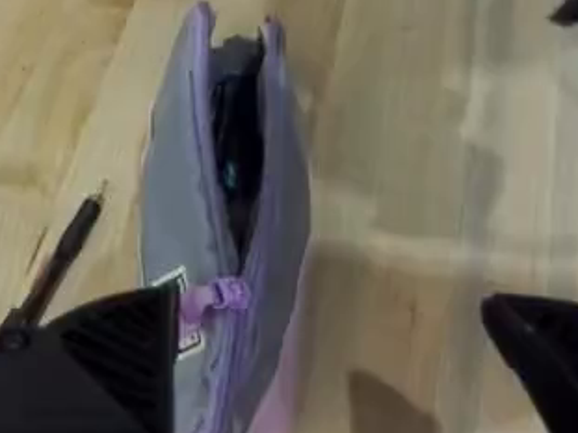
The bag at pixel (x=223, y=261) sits 27.8 cm from the camera.
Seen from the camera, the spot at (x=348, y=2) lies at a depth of 47.9 cm.
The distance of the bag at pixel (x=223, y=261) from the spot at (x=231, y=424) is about 7.4 cm.
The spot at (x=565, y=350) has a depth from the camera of 17.9 cm.
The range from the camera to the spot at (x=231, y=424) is 29.2 cm.
